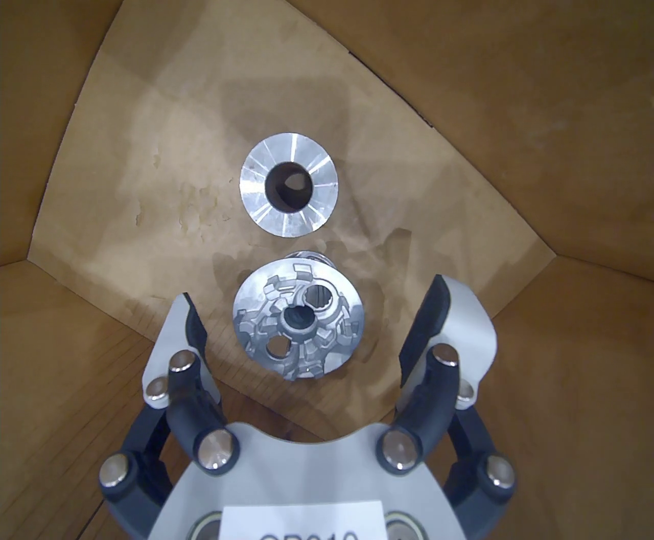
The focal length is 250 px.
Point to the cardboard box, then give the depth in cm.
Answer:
[511, 103], 7.3 cm

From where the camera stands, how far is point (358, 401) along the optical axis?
18.7cm

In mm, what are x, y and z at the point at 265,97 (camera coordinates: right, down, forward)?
(-28, -93, 127)

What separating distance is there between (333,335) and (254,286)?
0.039 metres

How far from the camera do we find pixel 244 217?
5.81 inches

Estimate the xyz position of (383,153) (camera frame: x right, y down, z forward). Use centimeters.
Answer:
(3.7, -6.6, 13.4)

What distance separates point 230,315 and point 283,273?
0.087 metres

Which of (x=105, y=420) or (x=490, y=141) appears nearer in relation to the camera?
(x=490, y=141)

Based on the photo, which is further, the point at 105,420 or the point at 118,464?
the point at 105,420

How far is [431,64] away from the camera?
8.4 cm

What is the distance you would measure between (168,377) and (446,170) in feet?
0.533

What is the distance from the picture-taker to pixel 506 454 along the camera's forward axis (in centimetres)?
11.0

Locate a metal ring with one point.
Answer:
[287, 185]

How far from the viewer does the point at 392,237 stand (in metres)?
0.148

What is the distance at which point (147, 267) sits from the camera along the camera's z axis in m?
0.160

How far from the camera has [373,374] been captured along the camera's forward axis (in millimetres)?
179

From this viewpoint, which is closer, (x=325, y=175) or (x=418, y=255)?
(x=325, y=175)

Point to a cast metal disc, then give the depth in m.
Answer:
(297, 328), 0.105 m

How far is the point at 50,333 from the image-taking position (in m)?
0.137

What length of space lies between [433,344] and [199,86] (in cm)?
16.6
